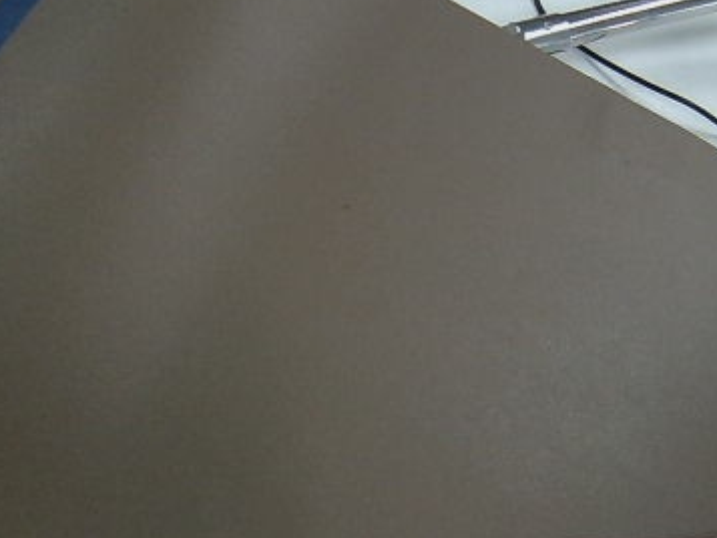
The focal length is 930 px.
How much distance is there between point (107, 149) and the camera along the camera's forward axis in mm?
299

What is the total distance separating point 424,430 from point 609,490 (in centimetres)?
6.6

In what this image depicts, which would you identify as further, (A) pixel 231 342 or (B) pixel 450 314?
(B) pixel 450 314

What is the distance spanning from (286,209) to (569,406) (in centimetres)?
11.3

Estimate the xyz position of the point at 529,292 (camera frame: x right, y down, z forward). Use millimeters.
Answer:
(59, 8, 323)

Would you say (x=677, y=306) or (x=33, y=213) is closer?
(x=33, y=213)

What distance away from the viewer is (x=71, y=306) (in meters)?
0.27

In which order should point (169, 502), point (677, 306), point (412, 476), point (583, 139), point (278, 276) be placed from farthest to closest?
point (583, 139)
point (677, 306)
point (278, 276)
point (412, 476)
point (169, 502)

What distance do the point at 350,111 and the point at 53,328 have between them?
130 mm

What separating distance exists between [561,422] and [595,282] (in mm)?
60

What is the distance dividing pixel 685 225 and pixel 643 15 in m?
0.23

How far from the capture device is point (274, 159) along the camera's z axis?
0.32 metres

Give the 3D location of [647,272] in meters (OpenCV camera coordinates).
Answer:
(0.108, 0.001, 0.345)

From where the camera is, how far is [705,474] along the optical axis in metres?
0.31

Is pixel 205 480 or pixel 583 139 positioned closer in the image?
pixel 205 480

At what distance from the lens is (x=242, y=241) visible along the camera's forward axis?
0.974ft

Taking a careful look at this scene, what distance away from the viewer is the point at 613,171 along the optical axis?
1.198ft

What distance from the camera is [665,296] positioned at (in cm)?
34.2

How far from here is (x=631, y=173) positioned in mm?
368

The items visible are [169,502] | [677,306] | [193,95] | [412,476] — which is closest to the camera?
[169,502]

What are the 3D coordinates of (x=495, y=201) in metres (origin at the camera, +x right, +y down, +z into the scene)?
(0.049, -0.024, 0.338)

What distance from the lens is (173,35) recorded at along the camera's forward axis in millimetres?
329

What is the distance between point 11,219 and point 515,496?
169 mm
